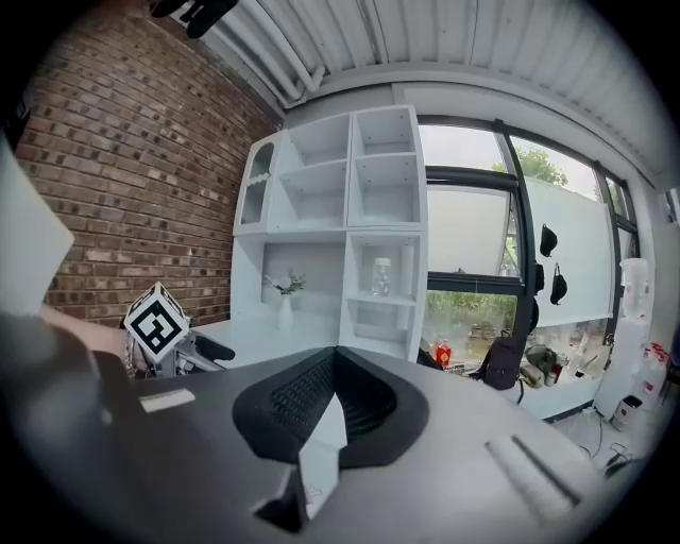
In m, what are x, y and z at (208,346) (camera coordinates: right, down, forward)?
(-0.242, 0.145, 0.232)

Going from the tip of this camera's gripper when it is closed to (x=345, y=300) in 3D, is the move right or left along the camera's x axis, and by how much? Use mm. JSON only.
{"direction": "right", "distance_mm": 33}

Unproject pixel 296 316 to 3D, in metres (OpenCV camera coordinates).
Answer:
(-0.254, 0.286, 0.933)

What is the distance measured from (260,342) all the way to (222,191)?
0.930m

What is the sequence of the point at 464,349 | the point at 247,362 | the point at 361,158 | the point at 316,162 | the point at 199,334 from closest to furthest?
the point at 199,334
the point at 247,362
the point at 361,158
the point at 316,162
the point at 464,349

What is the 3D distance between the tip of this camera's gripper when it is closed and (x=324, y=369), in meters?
0.018

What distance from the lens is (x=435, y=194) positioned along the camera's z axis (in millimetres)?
1115

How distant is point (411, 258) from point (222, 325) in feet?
3.552

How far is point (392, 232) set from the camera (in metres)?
0.544

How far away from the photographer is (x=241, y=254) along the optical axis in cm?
89.2

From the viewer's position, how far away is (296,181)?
31.62 inches

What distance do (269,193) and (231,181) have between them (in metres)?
0.440

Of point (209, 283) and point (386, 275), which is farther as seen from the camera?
point (209, 283)

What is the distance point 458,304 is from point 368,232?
108.0 cm

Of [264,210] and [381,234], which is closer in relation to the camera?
[381,234]

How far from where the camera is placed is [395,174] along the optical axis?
67.2 cm

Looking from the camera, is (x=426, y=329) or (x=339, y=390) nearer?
(x=339, y=390)

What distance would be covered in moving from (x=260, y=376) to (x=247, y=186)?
105.5 centimetres

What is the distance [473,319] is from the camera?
104.2 centimetres

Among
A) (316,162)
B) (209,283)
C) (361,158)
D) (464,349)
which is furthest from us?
(464,349)

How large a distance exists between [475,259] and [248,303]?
1693 mm

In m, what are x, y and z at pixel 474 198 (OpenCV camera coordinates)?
(1.103, -0.578, 1.012)

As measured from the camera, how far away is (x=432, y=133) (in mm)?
1080

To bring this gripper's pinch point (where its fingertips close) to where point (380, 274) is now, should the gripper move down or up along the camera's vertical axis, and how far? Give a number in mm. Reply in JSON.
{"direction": "up", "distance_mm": 32}

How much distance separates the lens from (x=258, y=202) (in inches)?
30.29

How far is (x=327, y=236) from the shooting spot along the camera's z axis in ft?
2.428

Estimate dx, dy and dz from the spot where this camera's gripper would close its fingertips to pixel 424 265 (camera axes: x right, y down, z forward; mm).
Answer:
(296, -66, 397)
